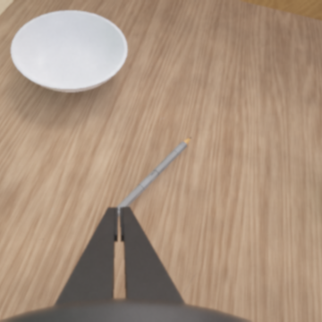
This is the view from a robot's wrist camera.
the pencil near (153, 174) to the bowl near (69, 50) dist (m): 0.215
lens-to-bowl near (69, 50) distance (m): 0.281
camera depth of the pencil near (153, 174) (m): 0.227
depth of pixel (204, 81) (m): 0.315
